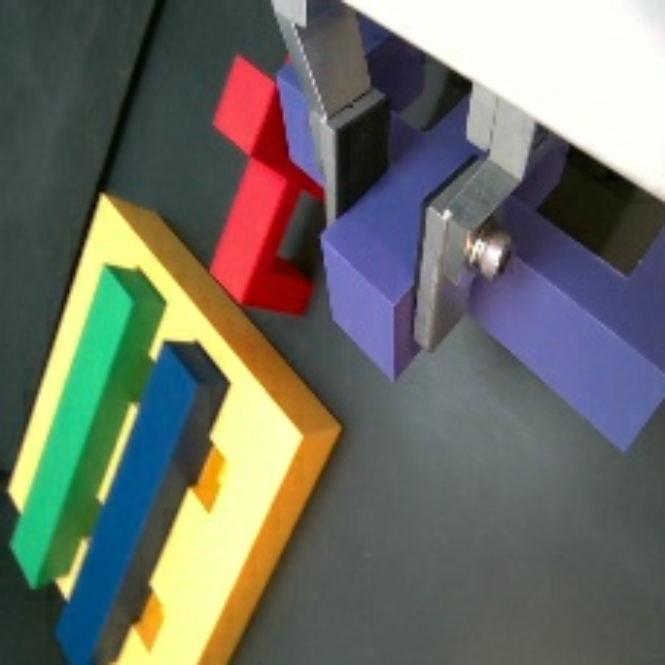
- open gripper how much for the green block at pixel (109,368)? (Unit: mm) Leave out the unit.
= 46
